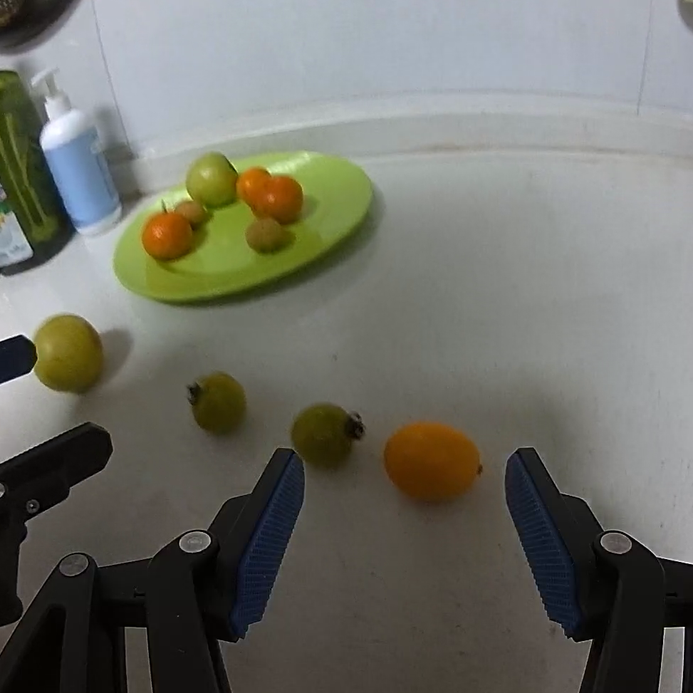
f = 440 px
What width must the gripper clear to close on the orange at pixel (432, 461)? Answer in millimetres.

Somewhere near 38 mm.

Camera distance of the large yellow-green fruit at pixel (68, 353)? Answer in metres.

0.200 m.

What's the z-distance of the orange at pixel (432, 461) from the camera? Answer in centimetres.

About 16.2 cm from the camera.

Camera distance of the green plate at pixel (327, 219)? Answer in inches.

Looks like 12.5 in.

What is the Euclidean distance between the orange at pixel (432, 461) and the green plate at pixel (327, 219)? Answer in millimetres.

Best guess: 217 mm.

